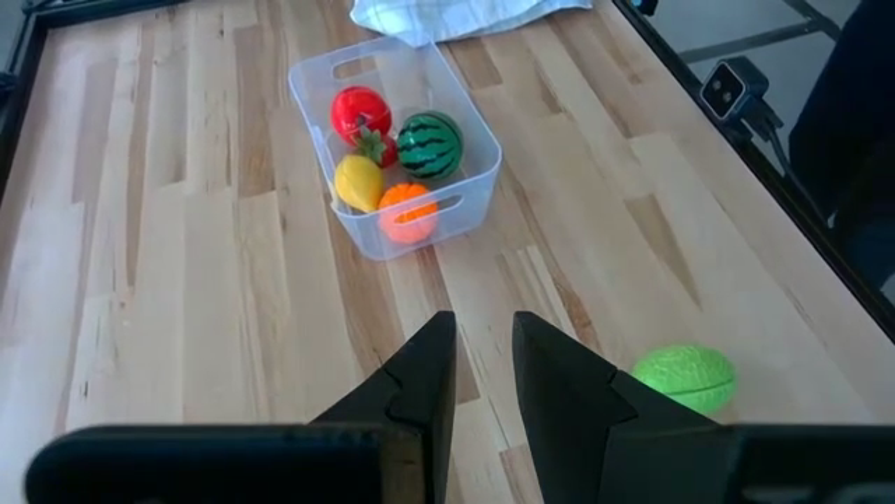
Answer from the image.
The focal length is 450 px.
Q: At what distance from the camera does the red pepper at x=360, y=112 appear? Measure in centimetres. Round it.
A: 43 centimetres
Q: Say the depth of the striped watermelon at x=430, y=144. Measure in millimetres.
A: 397 millimetres
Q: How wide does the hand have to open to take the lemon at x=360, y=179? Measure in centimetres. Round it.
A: 4 centimetres
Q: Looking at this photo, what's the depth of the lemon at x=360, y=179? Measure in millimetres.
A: 391 millimetres
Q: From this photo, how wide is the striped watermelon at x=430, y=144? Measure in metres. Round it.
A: 0.06 metres
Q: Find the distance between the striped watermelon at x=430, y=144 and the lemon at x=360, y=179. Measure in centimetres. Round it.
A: 7 centimetres
